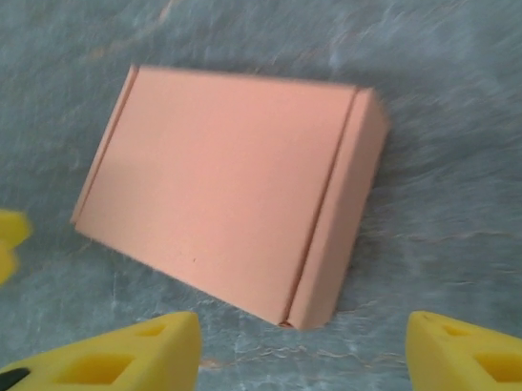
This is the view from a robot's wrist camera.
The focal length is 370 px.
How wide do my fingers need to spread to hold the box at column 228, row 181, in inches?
4.0
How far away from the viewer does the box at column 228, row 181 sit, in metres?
0.171
